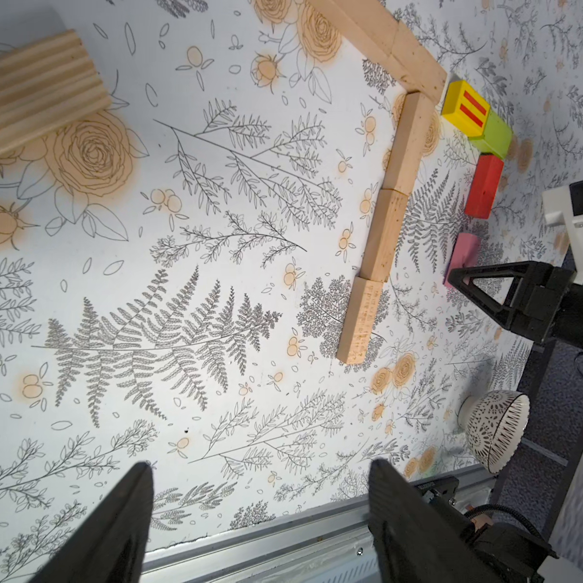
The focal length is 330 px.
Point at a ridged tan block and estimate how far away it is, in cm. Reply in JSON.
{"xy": [366, 290], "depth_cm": 29.0}
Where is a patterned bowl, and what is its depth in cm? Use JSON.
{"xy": [492, 416], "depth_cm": 43.3}
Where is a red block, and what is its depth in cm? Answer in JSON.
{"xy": [489, 166], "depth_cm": 35.3}
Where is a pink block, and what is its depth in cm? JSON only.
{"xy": [467, 241], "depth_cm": 37.1}
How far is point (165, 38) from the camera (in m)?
0.175
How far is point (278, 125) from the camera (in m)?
0.223
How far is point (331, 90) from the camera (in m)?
0.238
